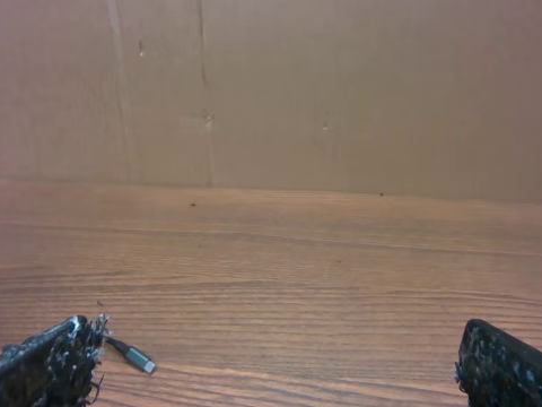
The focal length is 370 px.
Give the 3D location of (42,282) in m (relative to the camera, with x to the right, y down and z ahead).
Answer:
(-0.255, 0.088, 0.416)

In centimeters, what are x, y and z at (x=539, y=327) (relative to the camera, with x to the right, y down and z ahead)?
(25.8, 11.9, 34.1)

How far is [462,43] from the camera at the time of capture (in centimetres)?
51.4

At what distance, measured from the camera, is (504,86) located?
0.530 metres

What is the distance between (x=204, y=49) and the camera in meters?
0.565

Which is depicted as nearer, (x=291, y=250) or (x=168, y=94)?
(x=291, y=250)

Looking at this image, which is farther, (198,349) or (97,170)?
(97,170)

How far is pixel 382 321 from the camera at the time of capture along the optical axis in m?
0.352

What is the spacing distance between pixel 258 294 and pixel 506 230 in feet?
1.217

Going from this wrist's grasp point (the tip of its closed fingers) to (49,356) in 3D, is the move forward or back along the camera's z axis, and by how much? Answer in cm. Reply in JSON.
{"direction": "back", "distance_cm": 2.0}

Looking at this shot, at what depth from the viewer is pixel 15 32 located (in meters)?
0.588

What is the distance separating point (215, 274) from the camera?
16.67 inches

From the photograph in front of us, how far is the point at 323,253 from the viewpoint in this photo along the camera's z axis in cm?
45.9

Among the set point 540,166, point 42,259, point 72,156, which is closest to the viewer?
point 42,259

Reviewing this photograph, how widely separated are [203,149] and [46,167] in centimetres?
30.1

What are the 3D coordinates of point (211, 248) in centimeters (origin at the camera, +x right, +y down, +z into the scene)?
(-7.5, 5.7, 47.3)

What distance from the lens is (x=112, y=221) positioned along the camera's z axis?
54.3cm

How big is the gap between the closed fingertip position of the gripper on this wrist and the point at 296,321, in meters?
0.272

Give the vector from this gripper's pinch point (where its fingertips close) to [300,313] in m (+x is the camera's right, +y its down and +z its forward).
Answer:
(0.027, 0.075, 0.269)

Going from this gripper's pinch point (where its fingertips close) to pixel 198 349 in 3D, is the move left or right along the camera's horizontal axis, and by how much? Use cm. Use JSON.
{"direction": "left", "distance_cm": 6.7}

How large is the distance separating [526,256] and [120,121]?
0.638 metres

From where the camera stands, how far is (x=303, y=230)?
51.2cm

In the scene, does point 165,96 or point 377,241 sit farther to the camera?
point 165,96

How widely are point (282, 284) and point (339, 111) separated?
30.5cm

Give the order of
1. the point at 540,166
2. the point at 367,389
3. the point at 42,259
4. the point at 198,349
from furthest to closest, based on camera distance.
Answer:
the point at 540,166 → the point at 42,259 → the point at 198,349 → the point at 367,389

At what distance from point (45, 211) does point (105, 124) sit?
172 millimetres

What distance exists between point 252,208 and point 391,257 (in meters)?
0.224
